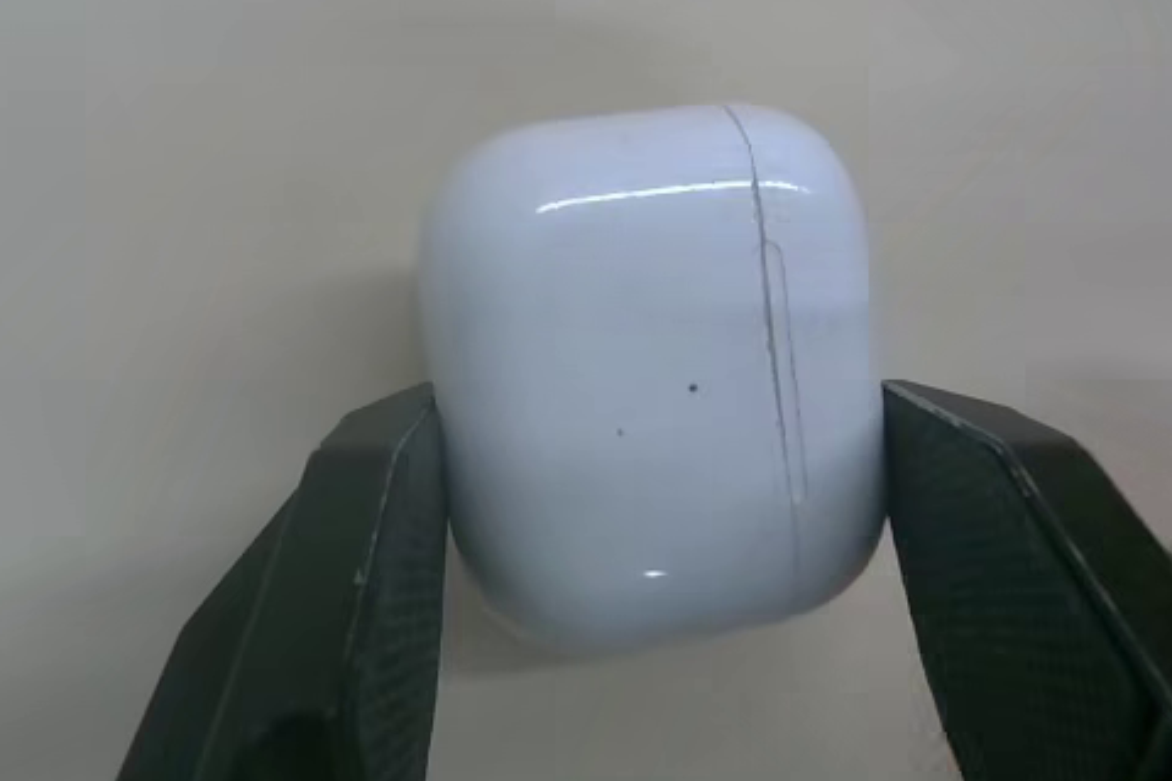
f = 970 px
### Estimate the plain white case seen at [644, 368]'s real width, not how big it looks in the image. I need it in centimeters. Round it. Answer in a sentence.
To grasp the plain white case seen at [644, 368], the gripper must open about 4 centimeters.

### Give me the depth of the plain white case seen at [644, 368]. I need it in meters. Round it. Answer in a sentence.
The plain white case seen at [644, 368] lies at roughly 0.09 meters from the camera.

